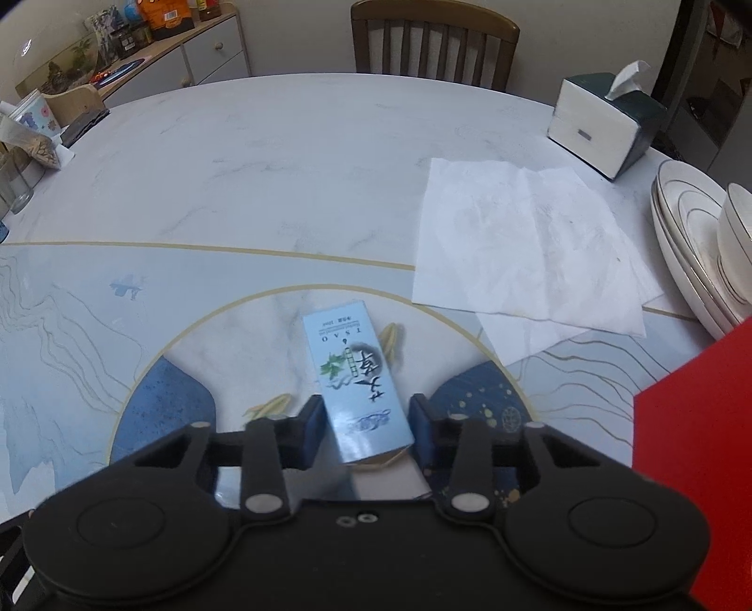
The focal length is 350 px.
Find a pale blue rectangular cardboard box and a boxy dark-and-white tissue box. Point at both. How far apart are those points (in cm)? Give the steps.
Pale blue rectangular cardboard box: at (356, 380), depth ≈ 14.5 cm
Boxy dark-and-white tissue box: at (607, 124), depth ≈ 22.5 cm
Gap across the image ≈ 30.1 cm
Depth gap = 22.5 - 14.5 = 8.0 cm
Distance = √(gap across the image² + depth gap²) = √(30.1² + 8.0²) = 31.1 cm
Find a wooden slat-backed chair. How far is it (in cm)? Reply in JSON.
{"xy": [434, 43], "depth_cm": 74.8}
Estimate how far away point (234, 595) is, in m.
0.033
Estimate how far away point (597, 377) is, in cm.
17.4
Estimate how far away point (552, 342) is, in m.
0.185
